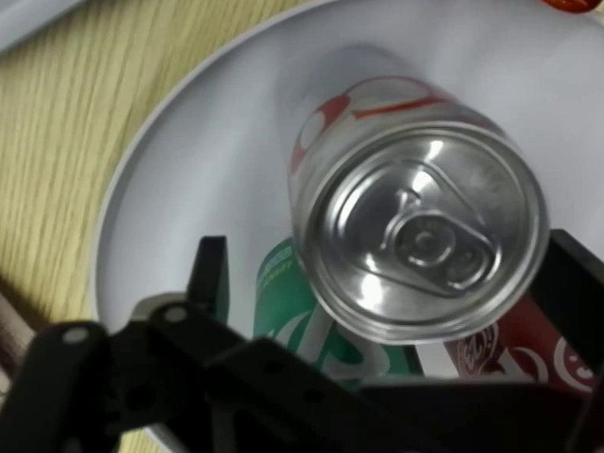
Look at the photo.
With x increasing to the right across the image, is the x-coordinate of the green can at 295,320 less than that of the silver cola can at 419,200? -> yes
Using a camera frame where z increases straight out from the lens, is the z value of the green can at 295,320 larger than that of the silver cola can at 419,200? -> yes
Using top-left origin pixel coordinates, which of the silver cola can at 419,200 or the green can at 295,320 has the maximum vertical coordinate? -> the green can
To switch this shot from landscape to portrait, suppose you rotate it a quarter turn to the left, counterclockwise. Would the green can at 295,320 then sit below or above the silver cola can at 419,200? -> below
Splitting the image down the middle and listing items per half, on which half's list, right or left, does the round grey plate at 588,99 not appear? -> left
